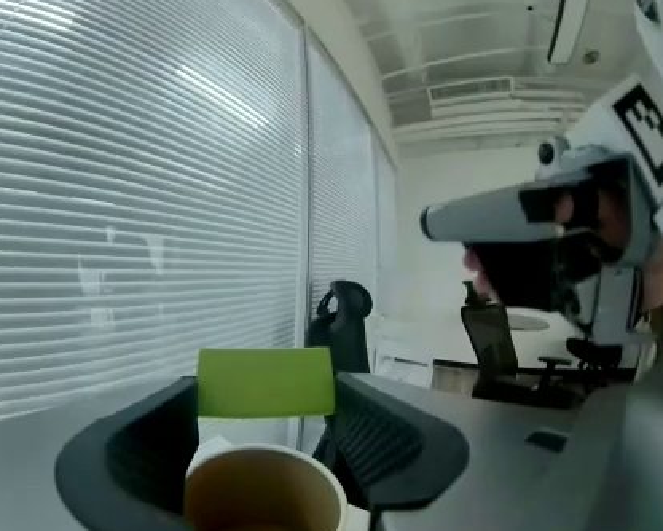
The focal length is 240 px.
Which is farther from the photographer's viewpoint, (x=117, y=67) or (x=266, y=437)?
(x=266, y=437)

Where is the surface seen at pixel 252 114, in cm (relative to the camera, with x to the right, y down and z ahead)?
(-21.1, -45.0, 60.7)

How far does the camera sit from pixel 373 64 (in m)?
2.330

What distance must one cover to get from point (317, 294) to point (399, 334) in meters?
0.905

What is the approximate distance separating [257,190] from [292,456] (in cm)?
61.9

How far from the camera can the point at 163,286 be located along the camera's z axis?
1.255ft

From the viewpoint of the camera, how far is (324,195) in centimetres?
101.9

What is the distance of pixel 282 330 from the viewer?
77.0 cm

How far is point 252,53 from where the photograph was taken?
596 millimetres

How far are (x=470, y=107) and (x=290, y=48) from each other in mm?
2504

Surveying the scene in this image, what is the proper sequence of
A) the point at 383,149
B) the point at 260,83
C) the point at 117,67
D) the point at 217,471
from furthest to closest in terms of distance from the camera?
the point at 383,149, the point at 260,83, the point at 117,67, the point at 217,471

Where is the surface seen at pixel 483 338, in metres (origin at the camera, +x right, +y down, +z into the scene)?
(1.039, 0.478, 1.535)

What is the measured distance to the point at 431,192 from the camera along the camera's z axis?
306.9 cm

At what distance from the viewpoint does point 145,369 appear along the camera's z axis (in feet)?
1.117

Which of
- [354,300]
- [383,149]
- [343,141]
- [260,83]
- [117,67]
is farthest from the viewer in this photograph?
[383,149]

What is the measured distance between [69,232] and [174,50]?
0.474 m

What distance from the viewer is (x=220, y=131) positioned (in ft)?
1.649

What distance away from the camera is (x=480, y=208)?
0.411ft

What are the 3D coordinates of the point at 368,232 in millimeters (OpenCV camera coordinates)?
(264, -232, 1702)

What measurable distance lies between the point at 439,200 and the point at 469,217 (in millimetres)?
3281

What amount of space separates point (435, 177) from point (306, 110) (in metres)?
2.668

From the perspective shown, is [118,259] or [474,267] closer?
[474,267]
